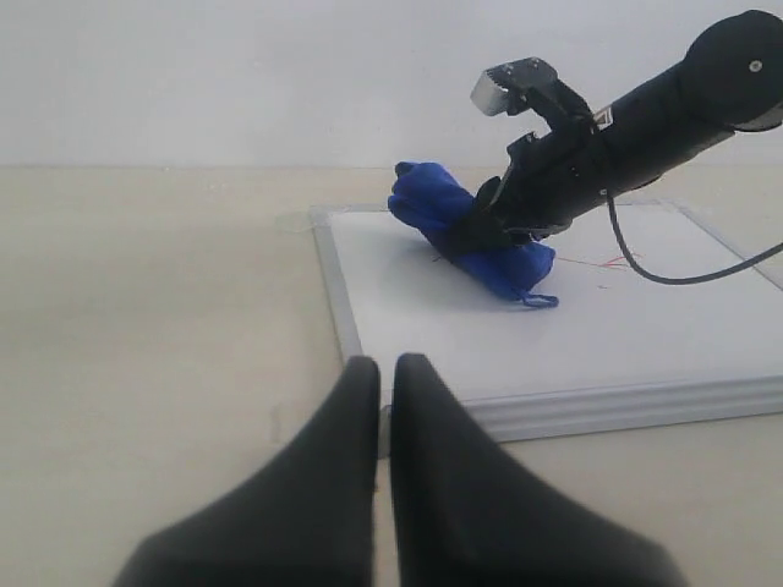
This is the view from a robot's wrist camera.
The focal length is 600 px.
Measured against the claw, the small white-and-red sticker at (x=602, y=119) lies right.
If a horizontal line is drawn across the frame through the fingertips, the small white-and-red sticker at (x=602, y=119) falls above it.
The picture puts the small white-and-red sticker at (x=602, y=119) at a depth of 388 mm.
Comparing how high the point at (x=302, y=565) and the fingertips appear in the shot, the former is lower.
